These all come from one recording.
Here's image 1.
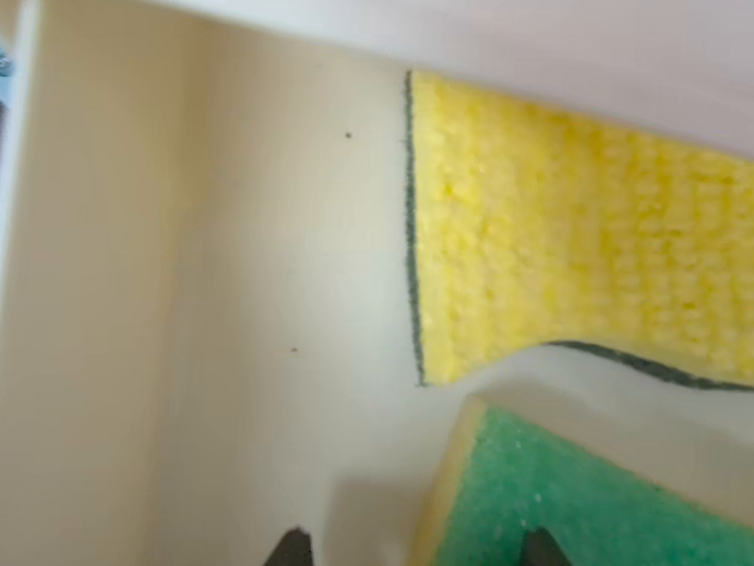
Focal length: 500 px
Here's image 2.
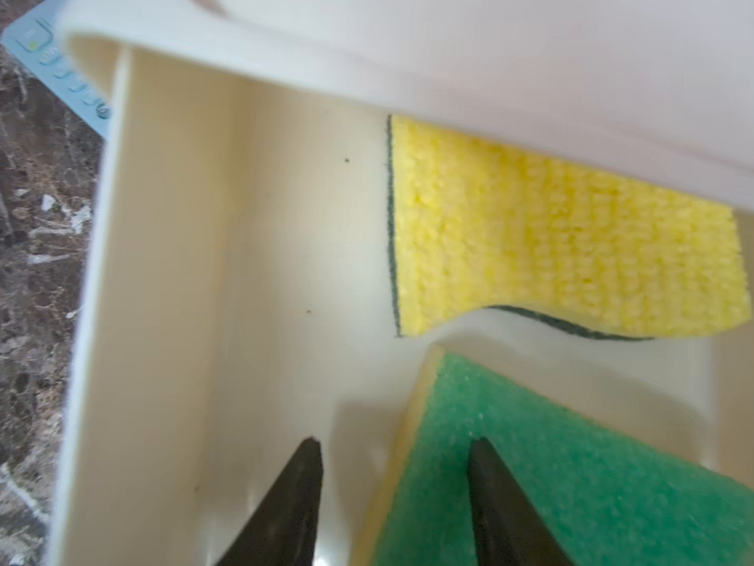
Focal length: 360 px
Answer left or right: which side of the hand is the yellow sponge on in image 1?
right
